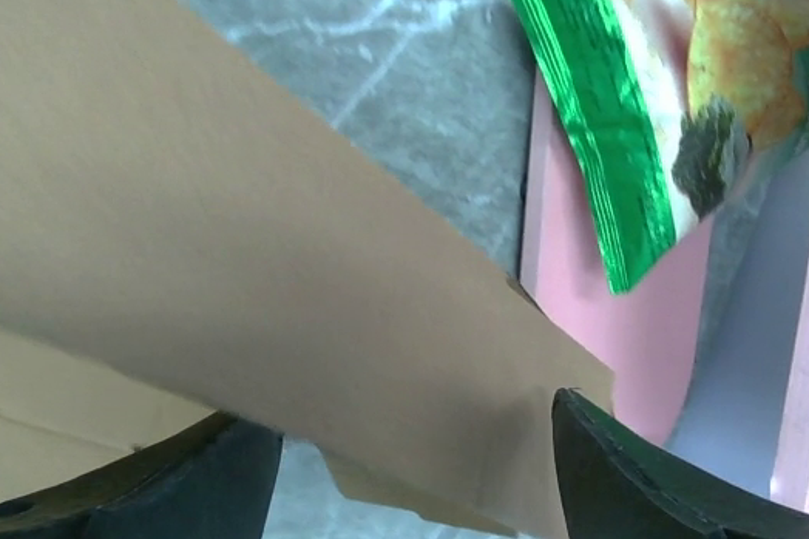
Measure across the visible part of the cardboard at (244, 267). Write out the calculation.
Physical size ≈ 5.5 cm
Edge pixels: (193, 399), (307, 110)
Size in pixels = √((307 − 193)² + (399 − 110)²) = 311 px
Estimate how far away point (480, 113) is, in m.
0.35
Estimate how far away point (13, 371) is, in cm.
23.6
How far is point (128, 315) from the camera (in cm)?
8.5
